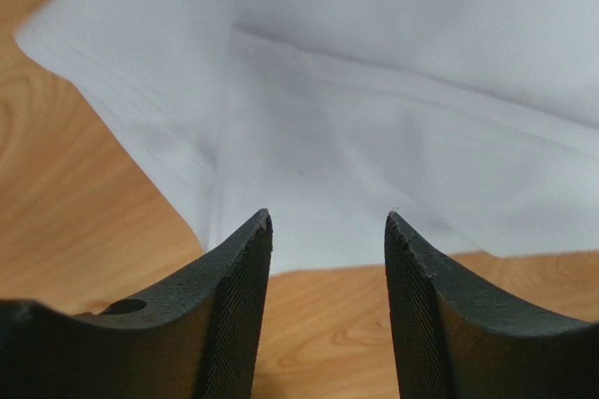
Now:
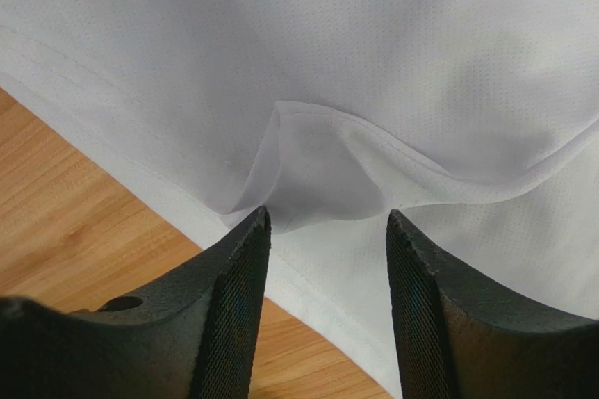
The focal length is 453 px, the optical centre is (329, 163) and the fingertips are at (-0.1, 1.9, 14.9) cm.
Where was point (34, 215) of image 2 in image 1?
[154, 262]
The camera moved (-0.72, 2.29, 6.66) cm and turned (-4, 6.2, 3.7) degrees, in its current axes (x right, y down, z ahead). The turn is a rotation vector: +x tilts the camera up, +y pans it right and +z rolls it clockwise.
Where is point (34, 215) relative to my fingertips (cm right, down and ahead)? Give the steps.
In image 1: (154, 262)
Lens distortion: small
Without the rotation = (154, 262) rotated by (4, -6.2, -3.7) degrees = (104, 246)
Parallax in x = 104 - 34 = 70 px
Pixels from centre = 104 - 329 = -225 px
Depth = (focal length * move right - pixels from centre * move ahead) / parallax = (453 * (-0.72) - (-225) * 6.66) / 70 = (-326.16 - (-1498.5)) / 70 = 1172.34 / 70 = 16.7 cm
Right of the camera = (x - centre x) * depth / focal length = (34 - 329) * 16.7 / 453 = -10.9 cm
Down from the camera = (y - centre y) * depth / focal length = (215 - 163) * 16.7 / 453 = 1.9 cm
From the fingertips = (right, down, depth) - fingertips = (-10.9, 1.9, 16.7) - (-0.1, 1.9, 14.9) = (-10.8, 0.0, 1.8) cm
Would the fingertips close on that exact spot? no
